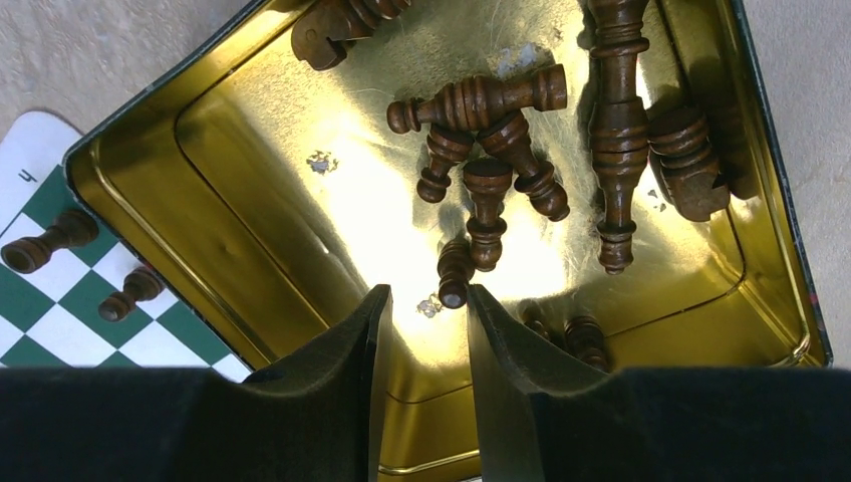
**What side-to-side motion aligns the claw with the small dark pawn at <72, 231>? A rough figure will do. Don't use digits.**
Left fifteen centimetres.

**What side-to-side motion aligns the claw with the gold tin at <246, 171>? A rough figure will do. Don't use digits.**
Left seven centimetres.

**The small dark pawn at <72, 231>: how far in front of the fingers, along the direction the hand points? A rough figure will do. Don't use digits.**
Four centimetres.

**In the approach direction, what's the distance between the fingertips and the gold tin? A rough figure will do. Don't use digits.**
Five centimetres.

